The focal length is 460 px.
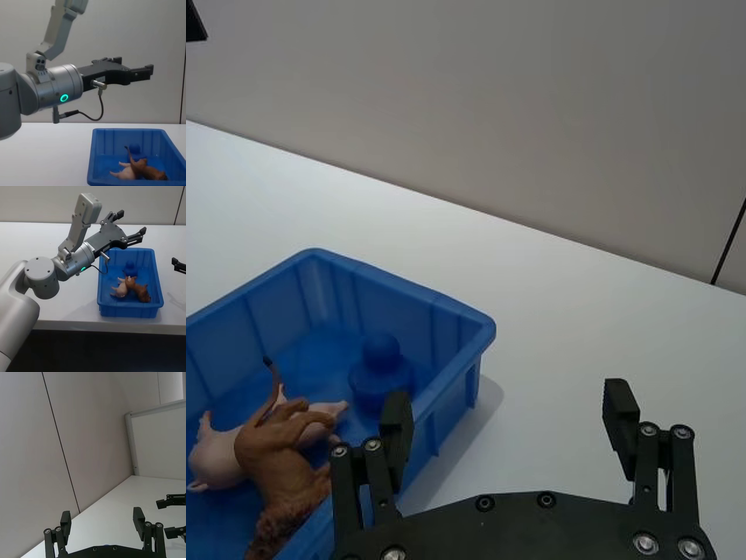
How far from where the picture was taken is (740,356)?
38.3 centimetres

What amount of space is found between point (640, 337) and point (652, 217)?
145mm

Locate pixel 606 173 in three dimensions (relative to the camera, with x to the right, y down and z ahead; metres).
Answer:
(0.149, -0.112, 0.479)

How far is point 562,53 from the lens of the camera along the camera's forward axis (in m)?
0.443

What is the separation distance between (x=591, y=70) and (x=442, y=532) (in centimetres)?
43.8

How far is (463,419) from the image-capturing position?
1.089ft

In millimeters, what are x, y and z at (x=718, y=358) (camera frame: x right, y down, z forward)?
(217, 68, 380)

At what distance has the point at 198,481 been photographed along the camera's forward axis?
280 mm

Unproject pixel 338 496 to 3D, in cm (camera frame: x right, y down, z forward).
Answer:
(-3.7, 6.2, 13.3)

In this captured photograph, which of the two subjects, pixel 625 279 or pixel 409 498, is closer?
pixel 409 498

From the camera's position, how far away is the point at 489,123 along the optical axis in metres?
0.523

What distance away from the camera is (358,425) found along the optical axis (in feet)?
1.066

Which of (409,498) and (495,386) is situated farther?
(495,386)

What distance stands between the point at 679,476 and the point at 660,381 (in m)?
0.251

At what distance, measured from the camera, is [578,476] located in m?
0.297

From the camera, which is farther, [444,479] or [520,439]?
[520,439]

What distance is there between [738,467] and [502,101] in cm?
40.8

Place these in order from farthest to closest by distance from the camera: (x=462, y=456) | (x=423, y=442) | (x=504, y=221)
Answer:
(x=504, y=221)
(x=462, y=456)
(x=423, y=442)

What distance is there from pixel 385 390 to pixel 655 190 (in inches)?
12.98

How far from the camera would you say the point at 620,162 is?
0.463 metres

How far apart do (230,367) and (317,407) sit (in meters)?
0.077

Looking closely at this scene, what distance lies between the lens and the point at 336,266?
366 mm

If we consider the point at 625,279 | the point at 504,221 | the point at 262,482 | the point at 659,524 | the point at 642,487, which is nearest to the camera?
the point at 659,524
